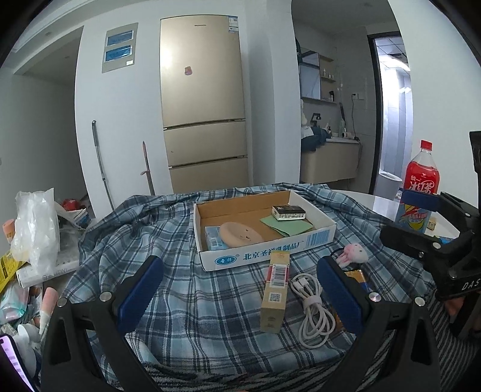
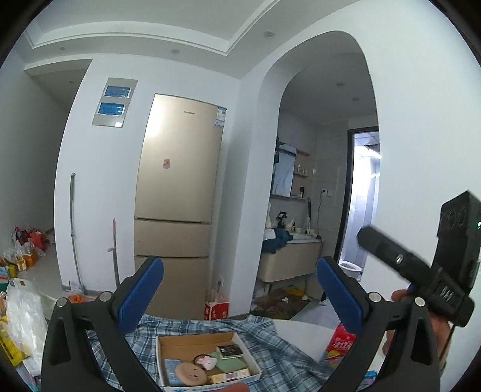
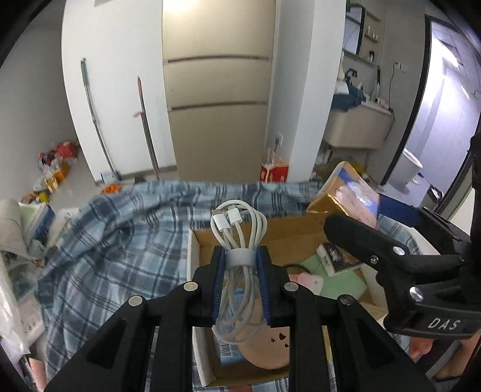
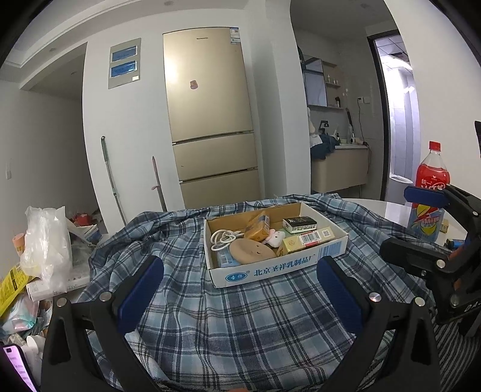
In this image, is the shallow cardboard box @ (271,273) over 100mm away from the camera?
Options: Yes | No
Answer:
Yes
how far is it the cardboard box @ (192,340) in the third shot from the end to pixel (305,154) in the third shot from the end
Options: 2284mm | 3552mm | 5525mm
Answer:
2284mm
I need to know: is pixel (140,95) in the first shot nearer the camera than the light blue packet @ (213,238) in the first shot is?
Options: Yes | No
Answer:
No
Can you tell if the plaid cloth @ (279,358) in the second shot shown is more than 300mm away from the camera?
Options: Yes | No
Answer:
Yes
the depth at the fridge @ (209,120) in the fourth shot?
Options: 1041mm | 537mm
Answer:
1041mm
